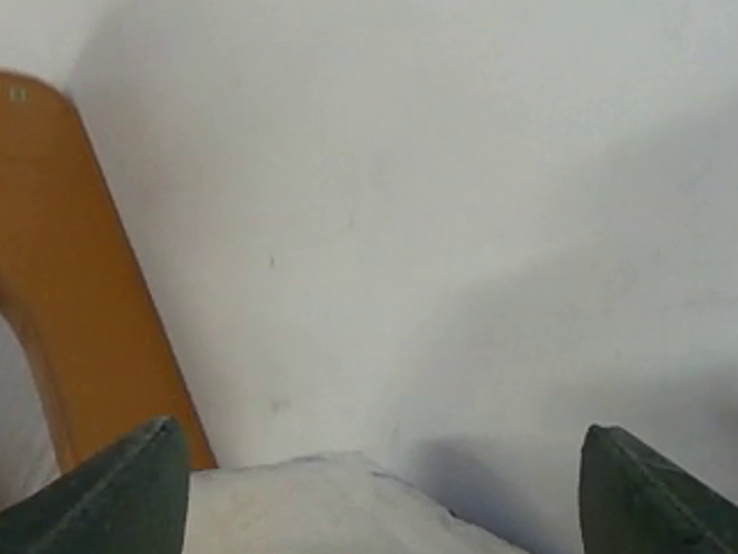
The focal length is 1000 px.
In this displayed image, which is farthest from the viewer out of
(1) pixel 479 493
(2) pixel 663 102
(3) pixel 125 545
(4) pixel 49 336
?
(4) pixel 49 336

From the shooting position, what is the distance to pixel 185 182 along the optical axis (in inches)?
12.05

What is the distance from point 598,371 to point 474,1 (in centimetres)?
8.3

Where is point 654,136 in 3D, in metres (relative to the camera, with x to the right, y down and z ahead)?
(0.051, -0.025, 0.177)

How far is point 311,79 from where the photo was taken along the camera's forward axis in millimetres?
257

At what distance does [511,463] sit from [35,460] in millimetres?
219

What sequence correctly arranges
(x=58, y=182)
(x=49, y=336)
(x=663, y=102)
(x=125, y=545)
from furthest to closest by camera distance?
(x=58, y=182) → (x=49, y=336) → (x=663, y=102) → (x=125, y=545)

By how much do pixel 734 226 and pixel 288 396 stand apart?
135 mm

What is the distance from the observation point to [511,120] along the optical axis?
0.666 feet

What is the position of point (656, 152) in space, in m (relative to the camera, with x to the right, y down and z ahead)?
(0.051, -0.022, 0.176)

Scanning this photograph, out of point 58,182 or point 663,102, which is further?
point 58,182

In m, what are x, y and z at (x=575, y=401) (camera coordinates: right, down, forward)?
(0.040, 0.024, 0.189)

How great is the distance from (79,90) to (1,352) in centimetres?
10.6

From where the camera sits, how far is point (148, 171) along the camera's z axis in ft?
1.068

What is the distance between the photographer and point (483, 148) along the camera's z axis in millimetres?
209

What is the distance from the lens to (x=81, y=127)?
1.182 feet

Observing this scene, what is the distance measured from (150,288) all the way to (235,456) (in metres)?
0.070

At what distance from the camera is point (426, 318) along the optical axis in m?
0.222

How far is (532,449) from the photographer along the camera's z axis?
0.648 ft

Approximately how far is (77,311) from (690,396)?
0.195 m

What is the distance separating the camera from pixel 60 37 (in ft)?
1.247

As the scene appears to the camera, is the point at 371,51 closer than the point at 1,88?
Yes
